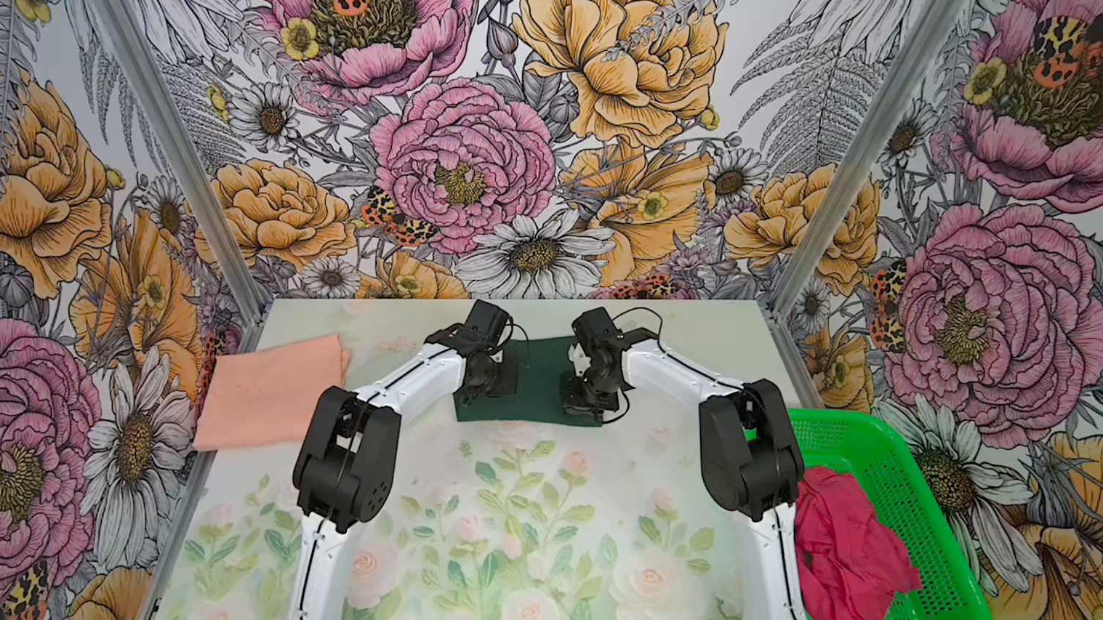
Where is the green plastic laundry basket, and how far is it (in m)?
(949, 614), 0.784 m
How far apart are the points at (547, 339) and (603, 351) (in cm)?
35.1
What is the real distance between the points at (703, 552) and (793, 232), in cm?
68.5
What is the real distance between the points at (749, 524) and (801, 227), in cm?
77.0
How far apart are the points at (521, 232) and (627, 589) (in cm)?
68.7
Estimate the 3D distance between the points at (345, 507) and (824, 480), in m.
0.802
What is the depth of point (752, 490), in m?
0.596
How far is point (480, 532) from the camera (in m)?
0.908
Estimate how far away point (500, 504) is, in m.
0.940
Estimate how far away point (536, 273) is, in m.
1.218
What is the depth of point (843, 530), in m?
0.851
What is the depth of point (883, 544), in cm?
85.9
